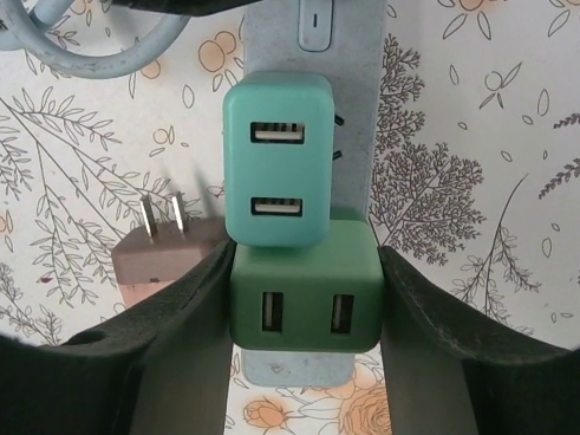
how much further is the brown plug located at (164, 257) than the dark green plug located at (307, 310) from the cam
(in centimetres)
5 cm
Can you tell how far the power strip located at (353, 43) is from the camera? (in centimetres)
13 cm
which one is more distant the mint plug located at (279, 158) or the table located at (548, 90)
the table
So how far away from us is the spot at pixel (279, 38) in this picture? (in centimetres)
13 cm
